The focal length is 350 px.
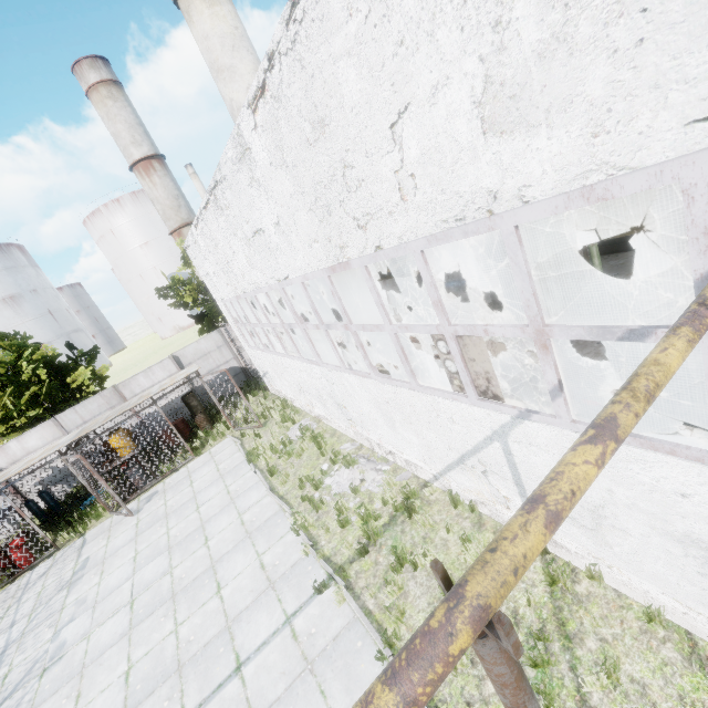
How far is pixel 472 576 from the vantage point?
1117 mm

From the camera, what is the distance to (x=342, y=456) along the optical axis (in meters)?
10.4

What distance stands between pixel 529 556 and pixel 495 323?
329cm

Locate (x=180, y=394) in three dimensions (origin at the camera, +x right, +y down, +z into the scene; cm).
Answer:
(-955, 223, 1953)

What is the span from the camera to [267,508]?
971cm

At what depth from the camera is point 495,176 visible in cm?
305

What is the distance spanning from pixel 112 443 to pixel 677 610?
629 inches

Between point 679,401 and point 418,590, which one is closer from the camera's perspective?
point 679,401

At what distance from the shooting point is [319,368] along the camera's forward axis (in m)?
9.86

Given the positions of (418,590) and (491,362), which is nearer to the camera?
(491,362)

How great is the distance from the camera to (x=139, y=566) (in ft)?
32.4

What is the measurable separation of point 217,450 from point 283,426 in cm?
356

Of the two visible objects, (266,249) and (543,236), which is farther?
(543,236)

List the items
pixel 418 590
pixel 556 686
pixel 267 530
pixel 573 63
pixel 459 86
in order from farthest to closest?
pixel 267 530 → pixel 418 590 → pixel 556 686 → pixel 459 86 → pixel 573 63

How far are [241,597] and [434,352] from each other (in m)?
6.72

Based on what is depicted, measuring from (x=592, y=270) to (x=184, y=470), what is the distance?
1662 cm

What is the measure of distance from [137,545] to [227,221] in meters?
10.1

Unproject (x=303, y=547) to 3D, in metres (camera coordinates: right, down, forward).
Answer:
(-1.12, 4.30, 7.88)

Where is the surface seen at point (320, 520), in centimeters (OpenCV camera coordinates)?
(-80, 395, 839)

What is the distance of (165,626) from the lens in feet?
24.9

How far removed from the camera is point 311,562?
7.40m

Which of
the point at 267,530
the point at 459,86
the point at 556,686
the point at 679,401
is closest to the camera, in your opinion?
the point at 459,86

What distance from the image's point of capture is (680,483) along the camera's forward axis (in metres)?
3.22
